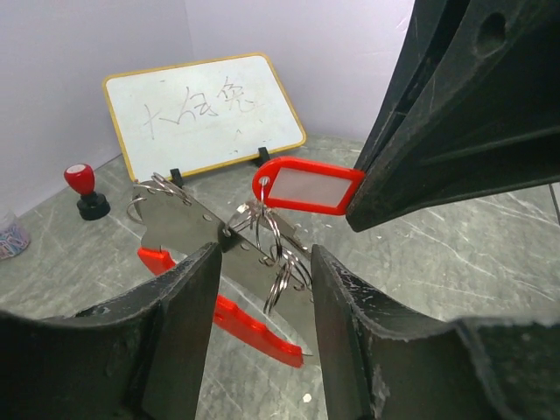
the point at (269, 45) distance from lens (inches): 27.0
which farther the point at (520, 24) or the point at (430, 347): point at (520, 24)
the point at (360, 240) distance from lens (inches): 17.2
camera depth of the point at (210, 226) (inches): 5.8
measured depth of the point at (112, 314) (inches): 2.9
